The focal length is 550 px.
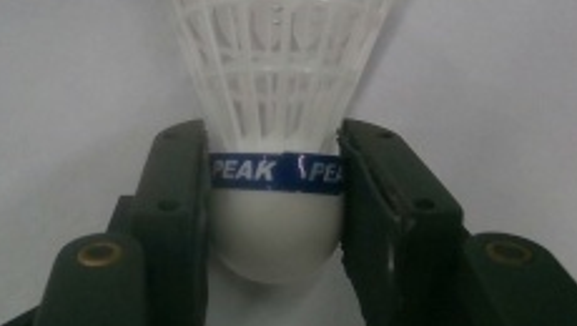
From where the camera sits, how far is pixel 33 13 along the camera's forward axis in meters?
0.113

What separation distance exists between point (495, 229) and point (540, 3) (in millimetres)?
68

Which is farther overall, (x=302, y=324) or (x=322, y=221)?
(x=302, y=324)

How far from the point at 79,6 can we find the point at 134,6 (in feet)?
0.041

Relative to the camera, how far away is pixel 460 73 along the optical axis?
14.1 cm

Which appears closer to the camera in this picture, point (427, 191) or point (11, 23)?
point (427, 191)

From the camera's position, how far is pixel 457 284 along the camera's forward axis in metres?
0.072

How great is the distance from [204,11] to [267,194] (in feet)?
0.090

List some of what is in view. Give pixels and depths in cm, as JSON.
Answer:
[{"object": "white shuttlecock", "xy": [279, 21], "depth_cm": 7.6}]

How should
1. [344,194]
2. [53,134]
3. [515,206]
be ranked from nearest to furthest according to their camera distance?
[344,194] → [53,134] → [515,206]

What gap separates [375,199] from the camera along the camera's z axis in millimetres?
78

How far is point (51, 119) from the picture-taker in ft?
0.354

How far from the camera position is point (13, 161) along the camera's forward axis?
0.339 ft

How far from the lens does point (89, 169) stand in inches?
4.22

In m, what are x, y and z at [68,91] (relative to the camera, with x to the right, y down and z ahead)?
(-0.047, -0.015, 0.111)

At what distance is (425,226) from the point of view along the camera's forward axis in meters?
0.072

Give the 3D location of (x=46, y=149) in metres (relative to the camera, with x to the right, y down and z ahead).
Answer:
(-0.049, -0.003, 0.106)
